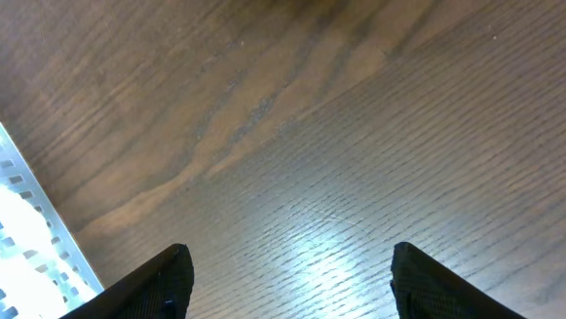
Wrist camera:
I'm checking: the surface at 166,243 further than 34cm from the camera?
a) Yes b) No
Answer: b
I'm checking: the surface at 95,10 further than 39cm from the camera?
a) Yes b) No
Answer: b
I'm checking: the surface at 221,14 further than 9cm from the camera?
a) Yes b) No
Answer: a
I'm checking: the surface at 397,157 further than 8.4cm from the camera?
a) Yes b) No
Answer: a
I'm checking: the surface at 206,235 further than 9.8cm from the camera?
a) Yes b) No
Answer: a
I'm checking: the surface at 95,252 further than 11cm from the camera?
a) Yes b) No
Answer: a
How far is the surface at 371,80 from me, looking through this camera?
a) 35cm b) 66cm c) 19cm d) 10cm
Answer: c
